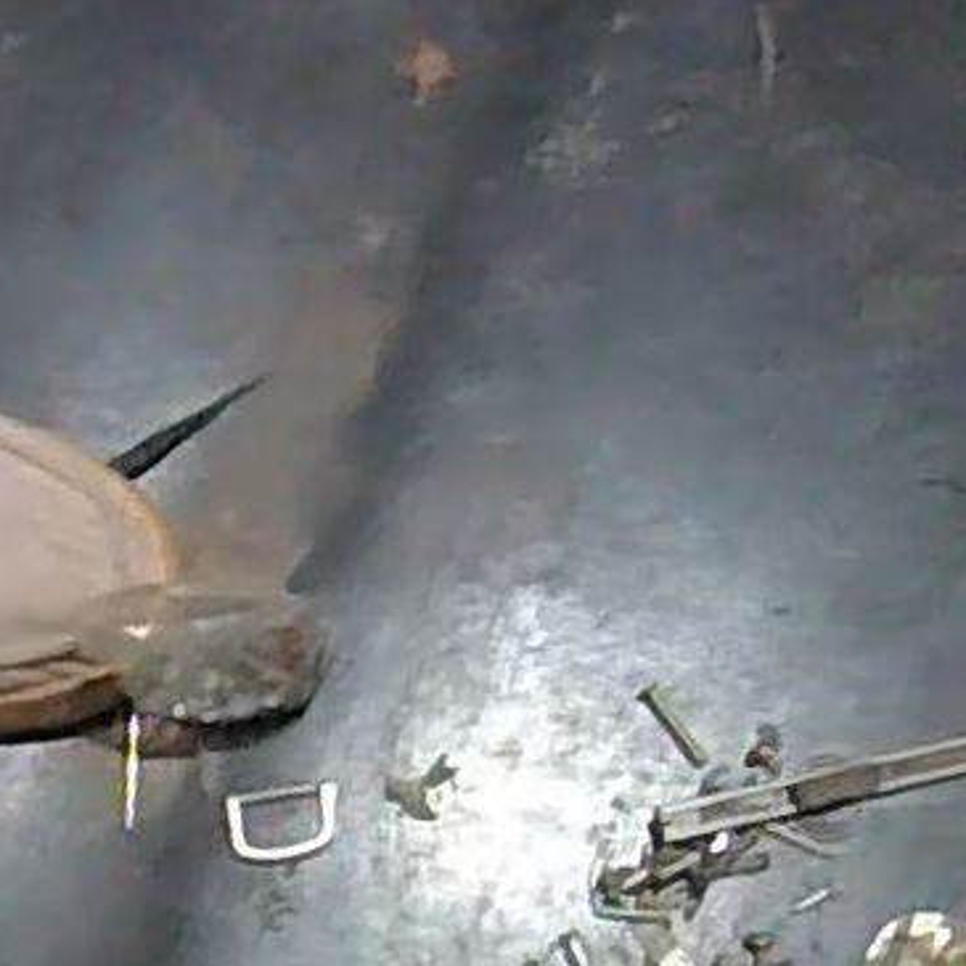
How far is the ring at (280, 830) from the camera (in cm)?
49.9
